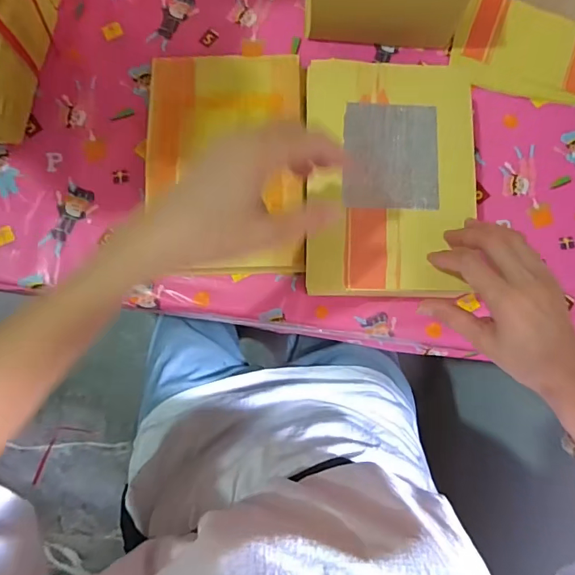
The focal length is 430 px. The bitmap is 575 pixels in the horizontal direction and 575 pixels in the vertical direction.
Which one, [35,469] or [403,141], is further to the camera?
[35,469]

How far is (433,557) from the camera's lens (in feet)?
0.769

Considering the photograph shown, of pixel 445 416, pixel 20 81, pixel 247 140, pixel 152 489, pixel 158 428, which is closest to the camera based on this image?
pixel 247 140

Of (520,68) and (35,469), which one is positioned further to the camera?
(35,469)

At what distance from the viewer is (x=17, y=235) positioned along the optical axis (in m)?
0.475

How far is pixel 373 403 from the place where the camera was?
575 mm

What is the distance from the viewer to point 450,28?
440 mm

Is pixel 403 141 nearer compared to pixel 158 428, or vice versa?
pixel 403 141

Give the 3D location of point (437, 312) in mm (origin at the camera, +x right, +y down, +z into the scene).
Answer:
(129, 21, 353)

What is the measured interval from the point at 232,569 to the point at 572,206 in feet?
1.575

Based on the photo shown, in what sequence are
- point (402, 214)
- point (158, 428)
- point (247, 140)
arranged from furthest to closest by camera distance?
point (158, 428)
point (402, 214)
point (247, 140)

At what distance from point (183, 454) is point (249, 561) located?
351 millimetres

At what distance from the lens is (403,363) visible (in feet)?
3.572

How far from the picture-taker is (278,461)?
18.01 inches

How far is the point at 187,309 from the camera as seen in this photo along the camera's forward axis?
18.24 inches

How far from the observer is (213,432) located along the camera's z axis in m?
0.573

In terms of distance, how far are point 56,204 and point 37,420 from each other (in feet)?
2.974

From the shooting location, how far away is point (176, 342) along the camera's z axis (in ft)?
2.145

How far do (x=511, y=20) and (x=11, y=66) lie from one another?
547 millimetres

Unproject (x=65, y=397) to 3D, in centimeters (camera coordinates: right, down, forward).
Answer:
(-56.9, 28.2, 117.9)

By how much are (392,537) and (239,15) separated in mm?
538

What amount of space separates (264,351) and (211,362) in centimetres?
54.1

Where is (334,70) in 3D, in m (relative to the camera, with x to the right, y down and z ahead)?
(0.047, -0.216, 0.412)
